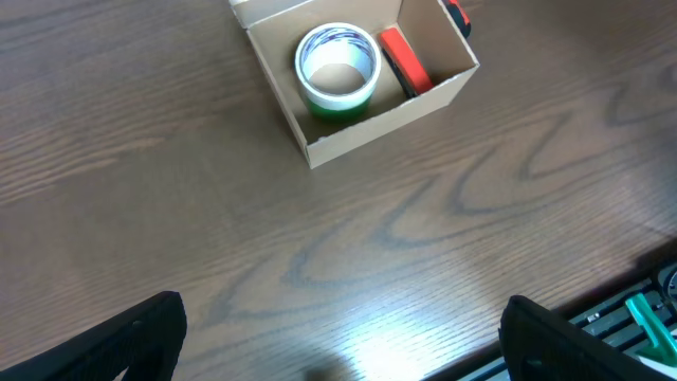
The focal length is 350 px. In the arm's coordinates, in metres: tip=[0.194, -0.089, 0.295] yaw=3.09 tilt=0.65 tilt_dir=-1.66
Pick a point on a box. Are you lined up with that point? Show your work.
Box: at (276, 20)
Where the gripper would land if lowered straight down: (331, 270)
Offset right in the image ≈ -0.061 m
Offset up in the image ≈ 0.249 m
Image right, in the arm's axes = (cos(yaw), sin(yaw)) = (cos(3.09), sin(3.09)) = (-0.999, 0.052)
Image up, in the arm's axes = (-sin(yaw), cos(yaw)) = (-0.052, -0.999)
Move = offset right × image right + offset up × image up = -0.061 × (-0.999, 0.052) + 0.249 × (-0.052, -0.999) = (0.048, -0.252) m
Goal = tip + move = (0.194, -0.089) + (0.048, -0.252) = (0.242, -0.341) m
Length of the move = √(0.048² + (-0.252)²) = 0.257 m
Lined up (within 0.02 m)? 0.257 ≥ 0.02, so no
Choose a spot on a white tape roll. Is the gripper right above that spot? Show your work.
White tape roll: at (336, 42)
Where the gripper would land if lowered straight down: (331, 270)
Offset right in the image ≈ 0.001 m
Offset up in the image ≈ 0.253 m
Image right, in the arm's axes = (cos(yaw), sin(yaw)) = (cos(3.09), sin(3.09)) = (-0.999, 0.052)
Image up, in the arm's axes = (-sin(yaw), cos(yaw)) = (-0.052, -0.999)
Move = offset right × image right + offset up × image up = 0.001 × (-0.999, 0.052) + 0.253 × (-0.052, -0.999) = (-0.014, -0.253) m
Goal = tip + move = (0.194, -0.089) + (-0.014, -0.253) = (0.180, -0.342) m
Length of the move = √((-0.014)² + (-0.253)²) = 0.253 m
Lined up (within 0.02 m)? 0.253 ≥ 0.02, so no
